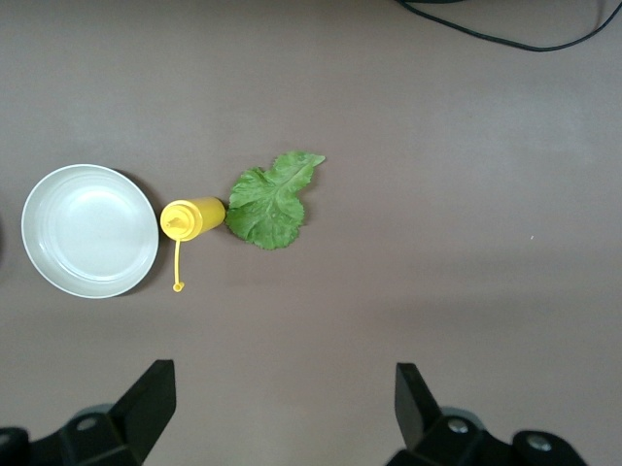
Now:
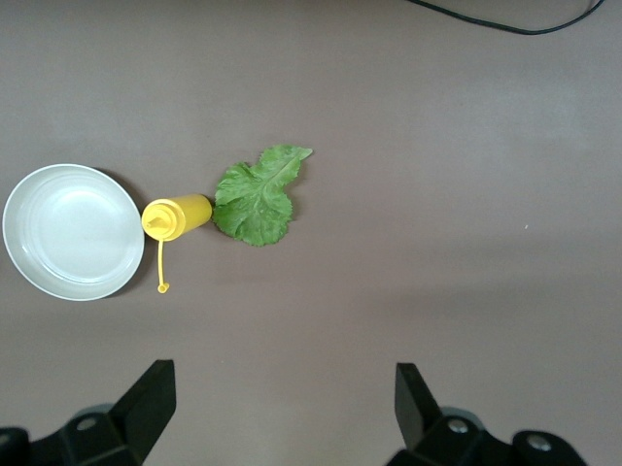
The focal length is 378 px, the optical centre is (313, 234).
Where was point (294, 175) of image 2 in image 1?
[307, 181]
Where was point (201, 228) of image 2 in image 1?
[214, 230]
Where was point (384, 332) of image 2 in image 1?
[390, 337]
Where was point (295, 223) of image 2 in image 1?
[306, 228]
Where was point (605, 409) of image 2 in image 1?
[608, 420]
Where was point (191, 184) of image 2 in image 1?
[206, 188]
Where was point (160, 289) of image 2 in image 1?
[176, 288]
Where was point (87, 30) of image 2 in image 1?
[111, 37]
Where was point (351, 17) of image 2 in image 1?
[366, 31]
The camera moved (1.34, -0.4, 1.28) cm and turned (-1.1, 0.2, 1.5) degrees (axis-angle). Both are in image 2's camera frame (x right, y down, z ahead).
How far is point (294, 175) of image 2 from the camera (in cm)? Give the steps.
Same point in image 1: (307, 181)
Lens distortion: small
With the camera's turn undone = (307, 181) rotated by (1.1, -0.2, -1.5) degrees = (304, 174)
Shift in x = 304 - 294 = 10 px
Pixels from centre = 304 - 313 = -9 px
Depth = (focal length * move right - pixels from centre * move ahead) / shift = (378 * 1.34 - (-9) * 1.28) / 10 = (506.52 - (-11.52)) / 10 = 518.04 / 10 = 51.8 cm
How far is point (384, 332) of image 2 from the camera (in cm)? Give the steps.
Same point in image 1: (390, 337)
Lens distortion: small
With the camera's turn undone = (390, 337) rotated by (1.1, -0.2, -1.5) degrees = (391, 327)
Shift in x = 391 - 384 = 7 px, too small to triangulate
Depth: about 58.6 cm
